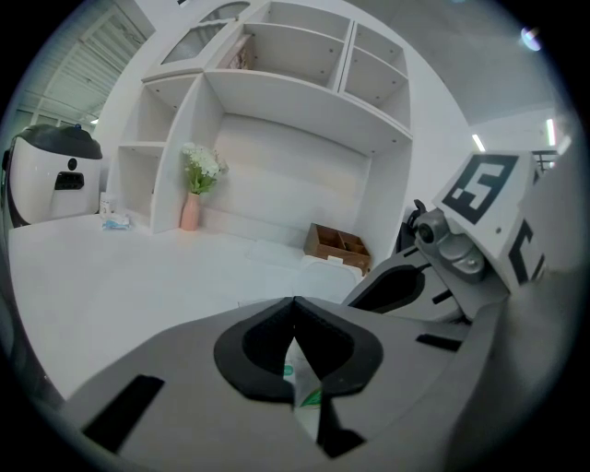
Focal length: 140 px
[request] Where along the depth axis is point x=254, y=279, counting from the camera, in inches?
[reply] Approximately 10.9 inches.
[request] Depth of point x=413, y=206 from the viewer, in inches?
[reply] Approximately 24.9 inches.
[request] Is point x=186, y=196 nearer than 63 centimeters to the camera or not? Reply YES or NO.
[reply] YES.
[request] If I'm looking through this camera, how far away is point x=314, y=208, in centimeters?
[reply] Approximately 57.5 centimeters.
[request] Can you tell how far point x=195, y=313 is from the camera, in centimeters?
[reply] Approximately 14.4 centimeters.
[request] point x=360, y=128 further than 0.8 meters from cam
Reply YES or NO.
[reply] NO.
